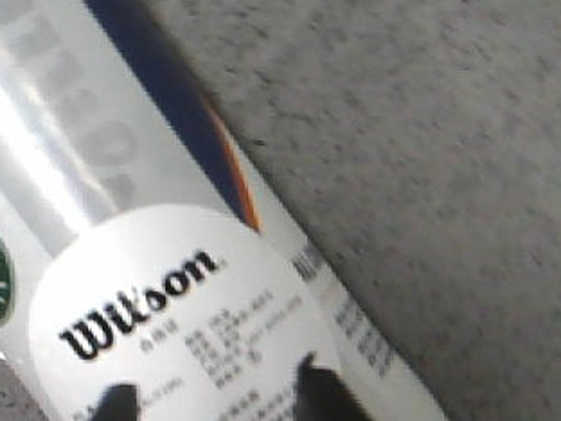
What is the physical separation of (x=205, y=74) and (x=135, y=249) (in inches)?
3.68

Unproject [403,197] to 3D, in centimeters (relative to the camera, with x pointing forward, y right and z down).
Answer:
(26.4, 3.6, -0.4)

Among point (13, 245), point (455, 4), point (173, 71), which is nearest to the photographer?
point (13, 245)

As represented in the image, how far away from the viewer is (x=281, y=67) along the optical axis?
25.9cm

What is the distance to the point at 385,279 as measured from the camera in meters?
0.261

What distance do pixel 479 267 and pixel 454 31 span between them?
0.071 meters

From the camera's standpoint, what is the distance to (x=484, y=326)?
26.6cm

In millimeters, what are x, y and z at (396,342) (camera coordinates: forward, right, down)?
(260, 33, 38)

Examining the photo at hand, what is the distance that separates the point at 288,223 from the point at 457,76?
0.096m

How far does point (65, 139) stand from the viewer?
0.562 feet

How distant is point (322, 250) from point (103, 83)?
10.0 cm

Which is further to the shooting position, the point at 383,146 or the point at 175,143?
the point at 383,146

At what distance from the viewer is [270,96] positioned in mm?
258

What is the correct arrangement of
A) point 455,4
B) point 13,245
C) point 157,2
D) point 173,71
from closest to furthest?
point 13,245
point 173,71
point 157,2
point 455,4

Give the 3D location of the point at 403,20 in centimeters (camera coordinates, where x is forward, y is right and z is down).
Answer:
(26.9, 3.7, -5.7)

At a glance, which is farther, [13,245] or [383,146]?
[383,146]

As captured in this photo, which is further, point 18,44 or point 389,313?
point 389,313

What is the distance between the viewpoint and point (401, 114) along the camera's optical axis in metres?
0.266

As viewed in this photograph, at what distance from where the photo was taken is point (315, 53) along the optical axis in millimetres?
262

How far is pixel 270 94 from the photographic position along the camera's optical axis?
25.8 centimetres

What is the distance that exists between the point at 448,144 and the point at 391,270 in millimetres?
42

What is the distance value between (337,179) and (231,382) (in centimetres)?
9.9

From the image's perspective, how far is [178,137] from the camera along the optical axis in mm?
185
